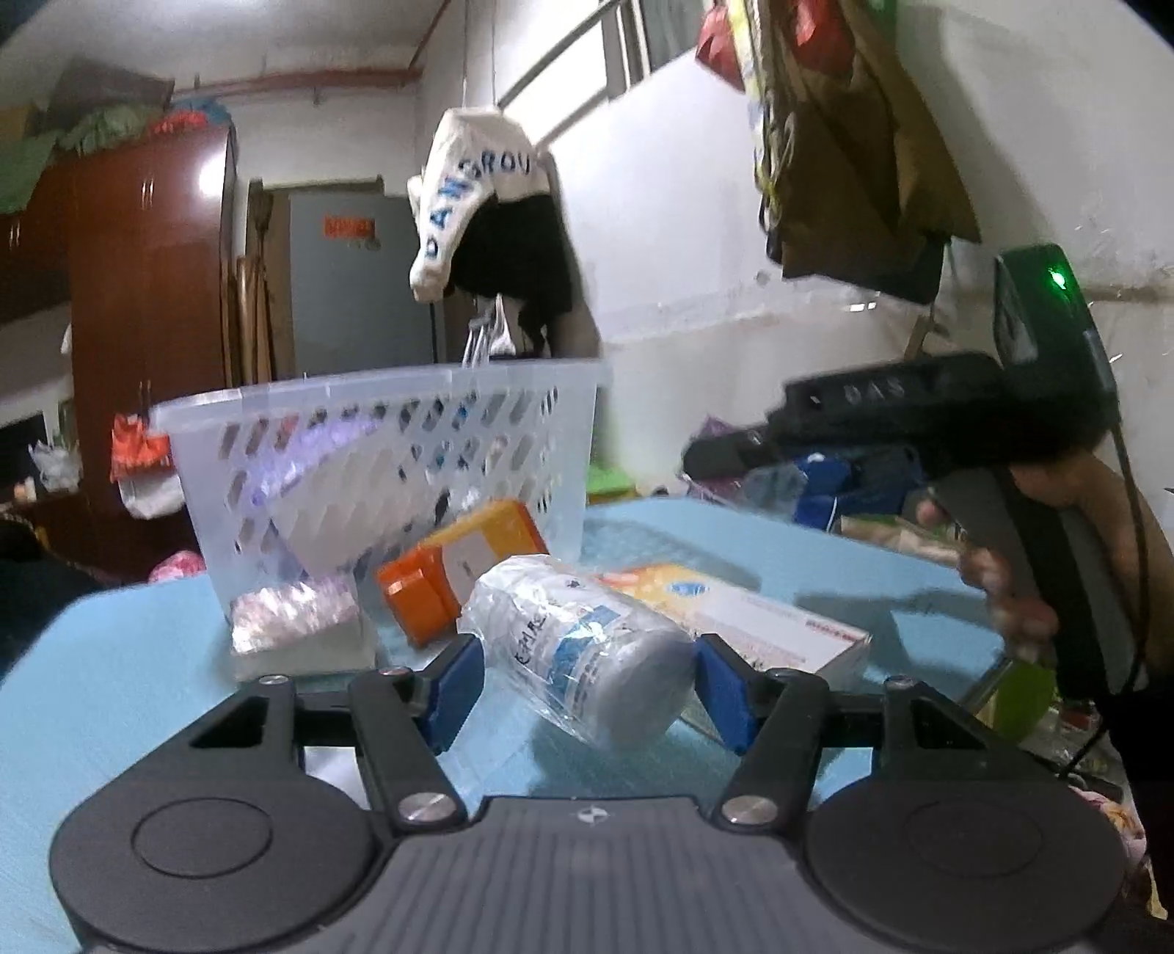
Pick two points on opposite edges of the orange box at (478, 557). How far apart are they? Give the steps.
Real size ≈ 8.0 cm
Edge pixels: (394, 613), (534, 522)
Size in pixels = √((534 - 394)² + (613 - 522)²) = 167 px
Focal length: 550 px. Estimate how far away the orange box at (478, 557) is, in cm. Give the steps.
Distance from the camera = focal length × real size / size in pixels = 550 × 8.0 / 167 = 26.3 cm
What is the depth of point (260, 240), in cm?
227.9
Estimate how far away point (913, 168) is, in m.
0.471
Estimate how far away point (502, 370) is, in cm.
28.4
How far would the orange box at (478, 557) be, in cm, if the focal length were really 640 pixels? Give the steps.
Distance from the camera = focal length × real size / size in pixels = 640 × 8.0 / 167 = 30.7 cm
